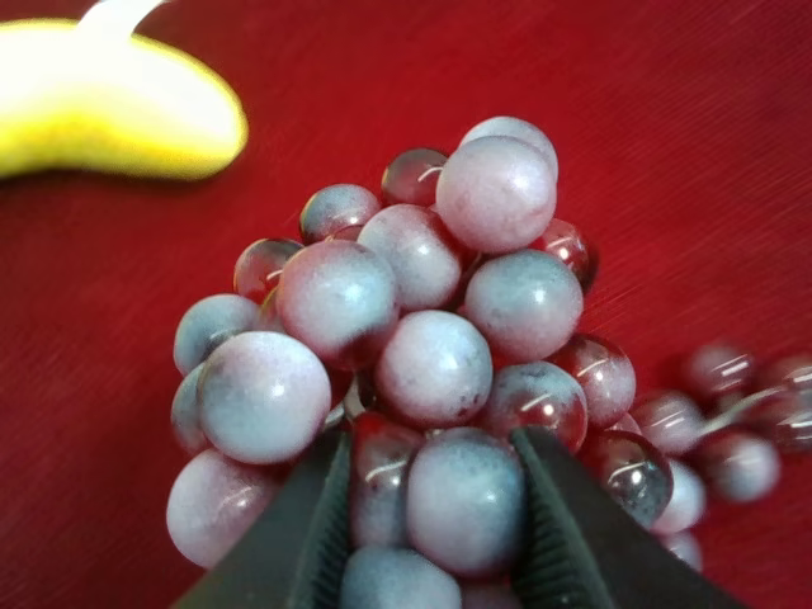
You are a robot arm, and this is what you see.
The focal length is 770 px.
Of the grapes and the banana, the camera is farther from the banana.
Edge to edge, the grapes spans 17 mm.
